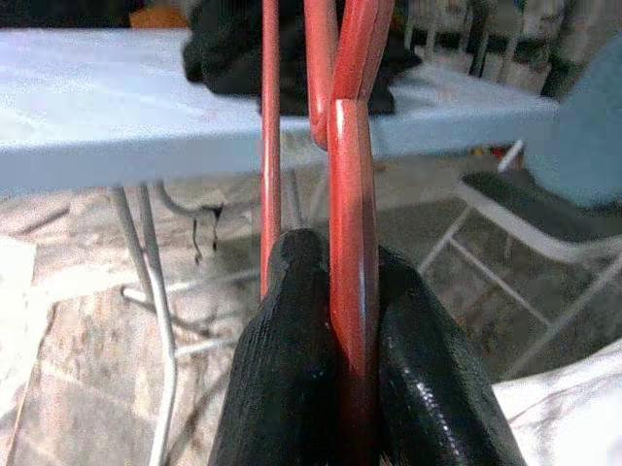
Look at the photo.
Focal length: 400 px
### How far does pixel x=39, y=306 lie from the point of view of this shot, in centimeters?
Close to 110.6 cm.

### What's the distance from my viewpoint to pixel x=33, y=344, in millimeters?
The camera is 1003 mm from pixel x=33, y=344.

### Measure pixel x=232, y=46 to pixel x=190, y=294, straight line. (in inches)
Around 35.6 in.

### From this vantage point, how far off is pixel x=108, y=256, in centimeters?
That's 128.9 cm.

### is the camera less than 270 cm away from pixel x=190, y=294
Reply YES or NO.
YES.

